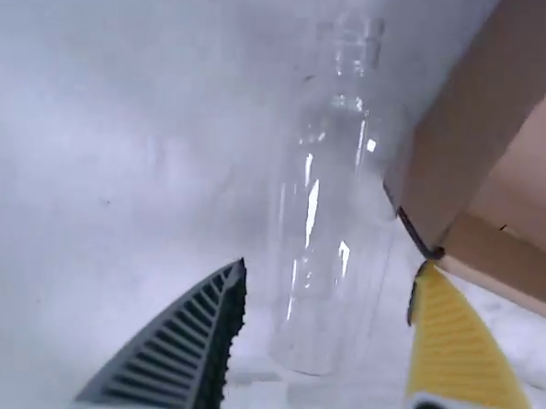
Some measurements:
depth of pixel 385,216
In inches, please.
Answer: 6.4 inches
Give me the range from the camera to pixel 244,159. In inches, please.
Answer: 5.9 inches
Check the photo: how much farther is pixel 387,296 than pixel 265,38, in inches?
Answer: 1.7 inches
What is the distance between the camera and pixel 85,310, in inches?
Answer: 7.2 inches
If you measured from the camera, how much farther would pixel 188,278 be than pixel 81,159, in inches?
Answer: 1.1 inches
